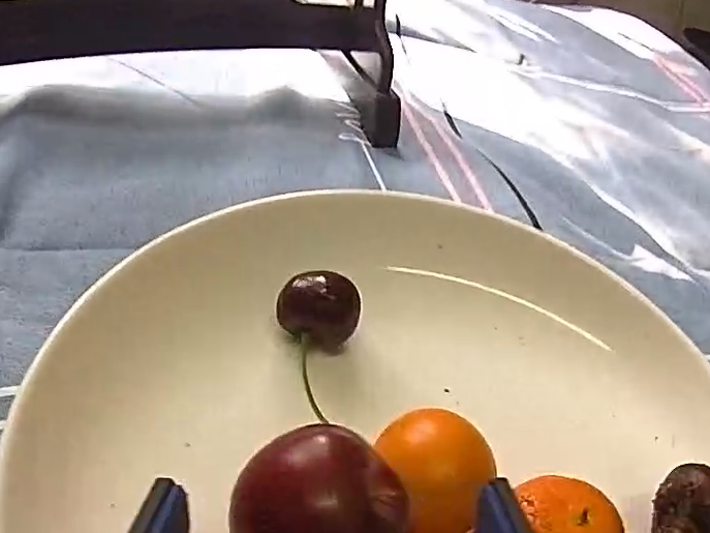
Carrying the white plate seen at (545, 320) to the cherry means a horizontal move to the left in the frame.
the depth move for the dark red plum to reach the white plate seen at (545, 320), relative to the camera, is farther
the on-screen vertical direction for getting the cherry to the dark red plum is down
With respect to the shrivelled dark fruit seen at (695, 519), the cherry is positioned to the left in the frame.
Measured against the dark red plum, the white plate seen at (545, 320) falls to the right in the image.
